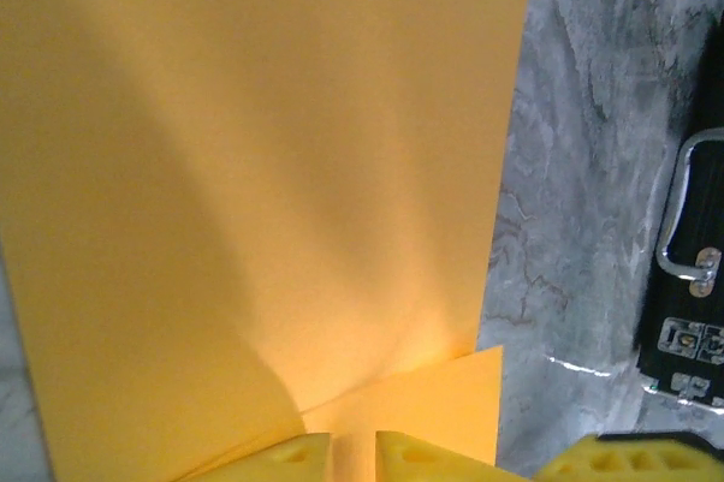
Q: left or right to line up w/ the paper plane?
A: Should be left.
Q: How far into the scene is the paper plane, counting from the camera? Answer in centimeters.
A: Roughly 7.1 centimeters.
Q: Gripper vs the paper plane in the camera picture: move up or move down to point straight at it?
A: Looks like up.
